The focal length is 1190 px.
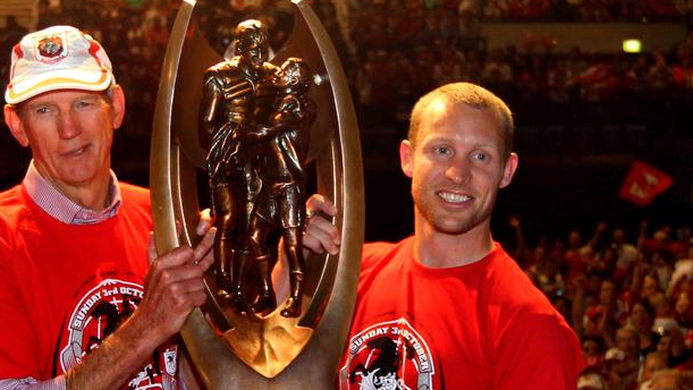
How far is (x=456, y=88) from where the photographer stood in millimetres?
2404

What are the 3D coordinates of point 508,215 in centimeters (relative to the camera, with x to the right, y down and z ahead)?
(176, 23, 1312)

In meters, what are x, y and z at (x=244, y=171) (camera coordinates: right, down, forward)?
(-0.20, -0.04, 2.29)

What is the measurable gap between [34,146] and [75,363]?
0.45 m

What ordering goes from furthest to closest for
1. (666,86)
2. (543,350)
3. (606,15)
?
(606,15) > (666,86) > (543,350)

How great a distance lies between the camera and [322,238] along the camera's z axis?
234cm

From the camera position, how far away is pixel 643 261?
11.6m

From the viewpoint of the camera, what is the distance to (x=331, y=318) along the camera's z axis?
2235 mm

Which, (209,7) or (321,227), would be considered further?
(209,7)

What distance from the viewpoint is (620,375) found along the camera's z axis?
6.89 meters

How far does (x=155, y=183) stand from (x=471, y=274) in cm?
65

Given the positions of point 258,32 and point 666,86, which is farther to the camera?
point 666,86

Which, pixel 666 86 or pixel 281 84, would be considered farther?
pixel 666 86

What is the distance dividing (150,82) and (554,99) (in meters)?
4.68

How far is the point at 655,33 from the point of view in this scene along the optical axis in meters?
17.9

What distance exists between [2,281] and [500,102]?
1.06 m

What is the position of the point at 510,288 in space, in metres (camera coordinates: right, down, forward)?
(0.32, 0.18, 2.33)

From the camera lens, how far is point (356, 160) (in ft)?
7.83

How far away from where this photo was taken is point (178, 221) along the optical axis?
2.24 metres

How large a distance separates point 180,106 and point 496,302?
722 millimetres

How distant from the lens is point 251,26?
233cm

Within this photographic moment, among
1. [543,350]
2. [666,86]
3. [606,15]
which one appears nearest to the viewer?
[543,350]

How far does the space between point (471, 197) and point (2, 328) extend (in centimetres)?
93
